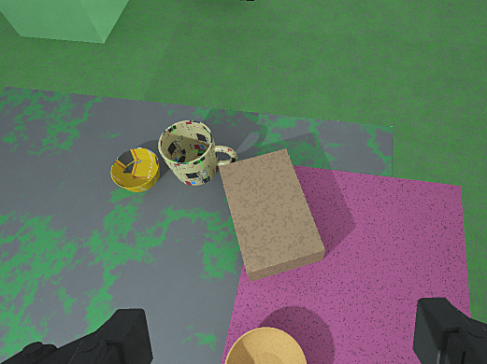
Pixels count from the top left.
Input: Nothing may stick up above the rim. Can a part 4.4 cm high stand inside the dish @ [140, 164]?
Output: no
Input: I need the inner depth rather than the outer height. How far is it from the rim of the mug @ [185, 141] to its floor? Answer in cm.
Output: 6.5
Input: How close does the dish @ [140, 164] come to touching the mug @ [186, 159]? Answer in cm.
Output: 1.8
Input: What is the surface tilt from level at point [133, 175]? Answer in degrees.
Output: 0
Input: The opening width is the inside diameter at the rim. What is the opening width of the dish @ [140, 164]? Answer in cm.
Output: 7.6
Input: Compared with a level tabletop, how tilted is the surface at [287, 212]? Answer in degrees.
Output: 0
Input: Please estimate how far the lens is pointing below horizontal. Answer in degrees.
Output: 58
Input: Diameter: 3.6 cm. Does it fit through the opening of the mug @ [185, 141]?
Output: yes
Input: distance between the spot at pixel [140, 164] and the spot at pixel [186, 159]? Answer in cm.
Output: 8.1
